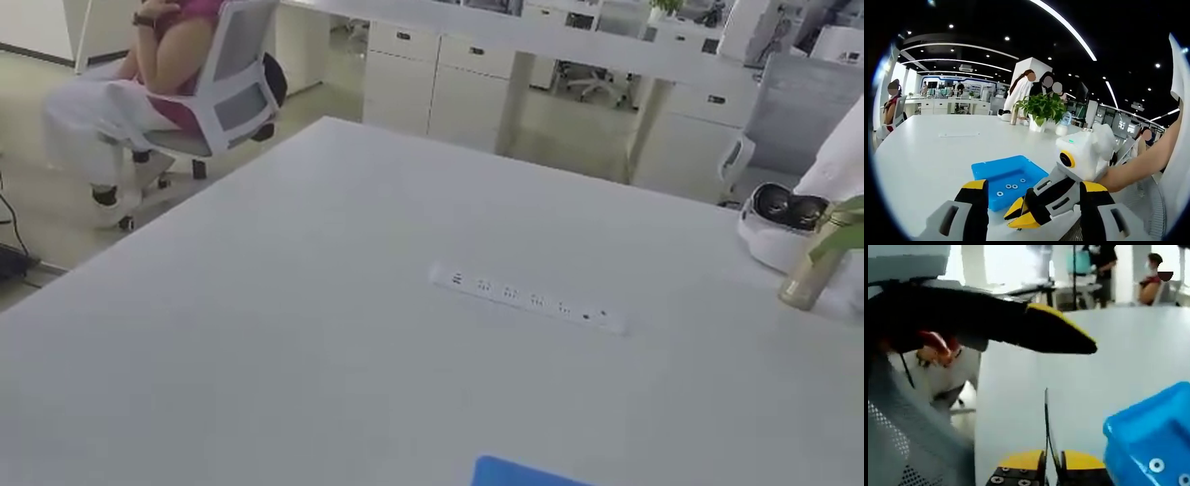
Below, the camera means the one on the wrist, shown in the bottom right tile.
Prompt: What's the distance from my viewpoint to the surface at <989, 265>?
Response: 350.6 centimetres

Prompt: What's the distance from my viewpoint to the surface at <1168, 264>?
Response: 312.2 centimetres

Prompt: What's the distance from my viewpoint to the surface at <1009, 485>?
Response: 6.2 centimetres

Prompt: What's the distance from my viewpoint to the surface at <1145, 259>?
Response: 260.1 centimetres

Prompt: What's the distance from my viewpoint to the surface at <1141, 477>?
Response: 8.4 centimetres

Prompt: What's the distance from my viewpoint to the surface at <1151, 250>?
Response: 247.4 centimetres

